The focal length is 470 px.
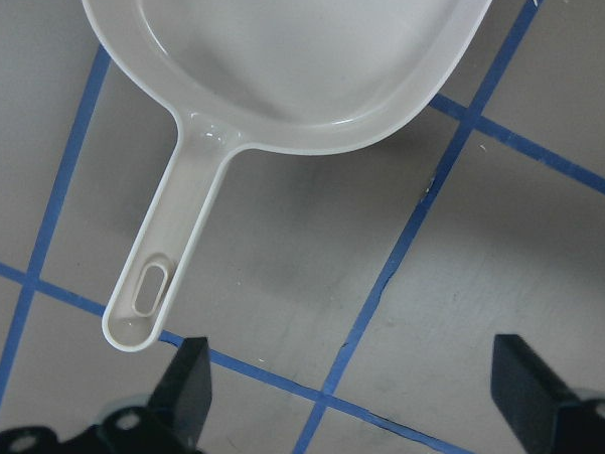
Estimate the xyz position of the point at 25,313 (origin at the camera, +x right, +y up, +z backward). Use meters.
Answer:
(-0.207, -0.065, -0.357)

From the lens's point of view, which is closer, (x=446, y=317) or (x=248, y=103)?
(x=248, y=103)

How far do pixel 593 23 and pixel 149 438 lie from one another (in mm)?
345

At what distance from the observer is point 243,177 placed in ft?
1.075

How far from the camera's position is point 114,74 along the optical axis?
1.023 ft

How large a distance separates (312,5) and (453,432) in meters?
0.336

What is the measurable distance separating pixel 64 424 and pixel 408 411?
27.4 centimetres

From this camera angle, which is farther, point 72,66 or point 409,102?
point 72,66

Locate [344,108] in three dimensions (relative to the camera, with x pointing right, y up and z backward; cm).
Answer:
(2.8, 7.8, -31.0)

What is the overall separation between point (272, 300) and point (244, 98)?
14.6 cm

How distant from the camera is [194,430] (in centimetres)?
12.8

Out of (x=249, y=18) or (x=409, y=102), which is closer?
(x=409, y=102)

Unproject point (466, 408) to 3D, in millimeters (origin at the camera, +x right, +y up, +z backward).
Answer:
(131, -144, -371)

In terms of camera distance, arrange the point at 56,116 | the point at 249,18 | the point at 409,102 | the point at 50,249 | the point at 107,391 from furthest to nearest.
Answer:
the point at 107,391
the point at 50,249
the point at 56,116
the point at 249,18
the point at 409,102

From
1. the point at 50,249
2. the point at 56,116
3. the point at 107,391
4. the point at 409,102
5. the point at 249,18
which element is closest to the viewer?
the point at 409,102

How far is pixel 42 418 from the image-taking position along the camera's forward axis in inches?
14.93

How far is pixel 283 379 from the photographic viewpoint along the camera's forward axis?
1.203ft

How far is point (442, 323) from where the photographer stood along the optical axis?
353mm

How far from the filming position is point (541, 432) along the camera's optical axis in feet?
0.359

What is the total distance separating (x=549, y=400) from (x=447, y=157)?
9.30 inches

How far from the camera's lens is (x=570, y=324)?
35.1 centimetres

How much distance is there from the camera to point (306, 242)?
0.338 metres

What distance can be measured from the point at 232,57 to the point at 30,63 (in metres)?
0.132
